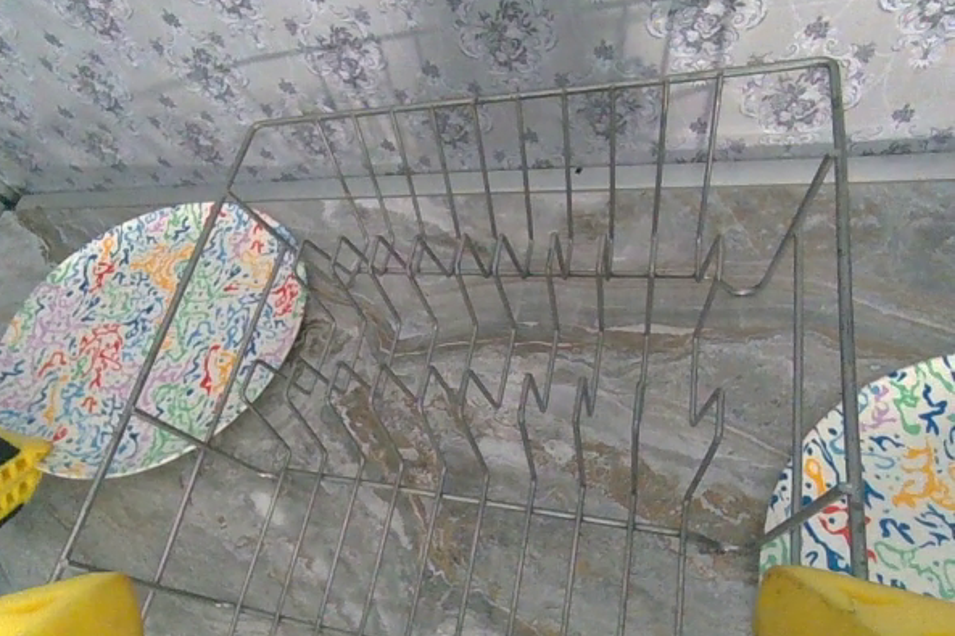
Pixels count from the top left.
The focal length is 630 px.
Give the lateral move that would center the gripper on the rack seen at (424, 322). Measure in millimetres. No need to be exact. Don't use digits.
twelve millimetres to the left
Is the rack beyond where the jaws end up after a 500 millimetres advance along their pointing direction?
no
